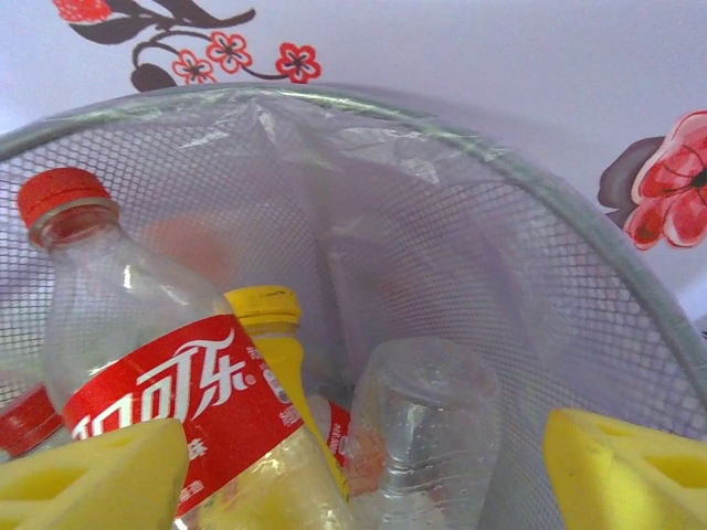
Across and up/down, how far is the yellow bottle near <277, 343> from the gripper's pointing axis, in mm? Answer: 38 millimetres left, 44 millimetres down
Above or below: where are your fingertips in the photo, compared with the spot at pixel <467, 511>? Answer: above
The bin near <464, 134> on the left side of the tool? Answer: no
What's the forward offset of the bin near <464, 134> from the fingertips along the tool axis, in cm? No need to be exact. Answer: roughly 8 centimetres
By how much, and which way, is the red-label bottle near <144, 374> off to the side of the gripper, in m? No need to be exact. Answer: 0.06 metres left
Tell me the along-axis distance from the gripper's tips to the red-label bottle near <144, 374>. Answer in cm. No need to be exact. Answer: roughly 3 centimetres
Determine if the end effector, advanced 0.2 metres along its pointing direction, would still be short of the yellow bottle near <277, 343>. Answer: no
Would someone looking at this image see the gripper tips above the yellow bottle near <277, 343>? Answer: no
